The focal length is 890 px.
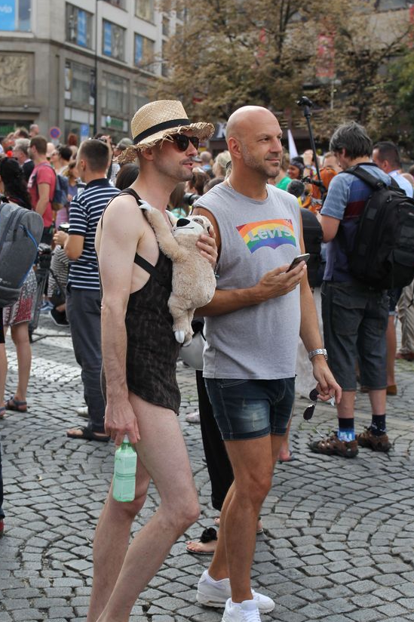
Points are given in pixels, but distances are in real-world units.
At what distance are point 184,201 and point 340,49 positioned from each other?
83.8ft

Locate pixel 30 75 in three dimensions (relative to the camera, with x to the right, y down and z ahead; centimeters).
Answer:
(-980, -1303, 4975)

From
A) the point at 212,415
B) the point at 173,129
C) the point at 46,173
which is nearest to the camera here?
the point at 173,129

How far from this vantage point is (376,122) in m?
31.2

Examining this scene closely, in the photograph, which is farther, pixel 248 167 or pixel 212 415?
pixel 212 415

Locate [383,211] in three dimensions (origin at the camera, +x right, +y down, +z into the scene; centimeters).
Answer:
(121, -68, 613)

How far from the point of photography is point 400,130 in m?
31.7

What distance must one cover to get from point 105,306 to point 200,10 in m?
31.1

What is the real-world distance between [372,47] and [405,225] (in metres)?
27.7

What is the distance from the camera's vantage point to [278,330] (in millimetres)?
3577

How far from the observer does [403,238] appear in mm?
6111

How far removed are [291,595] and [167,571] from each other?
2.02ft

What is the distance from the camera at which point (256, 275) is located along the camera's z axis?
355 centimetres

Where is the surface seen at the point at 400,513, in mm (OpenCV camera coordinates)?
(1098, 1147, 5033)

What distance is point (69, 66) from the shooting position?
51943 millimetres

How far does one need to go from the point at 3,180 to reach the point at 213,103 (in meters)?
25.0

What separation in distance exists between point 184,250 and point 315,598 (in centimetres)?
178

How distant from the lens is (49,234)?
11.2m

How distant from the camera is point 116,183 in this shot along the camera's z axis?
19.8ft

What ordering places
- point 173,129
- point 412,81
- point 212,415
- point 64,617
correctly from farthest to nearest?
point 412,81 > point 212,415 > point 64,617 > point 173,129

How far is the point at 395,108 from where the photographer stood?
31.4 m

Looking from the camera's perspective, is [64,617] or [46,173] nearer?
[64,617]
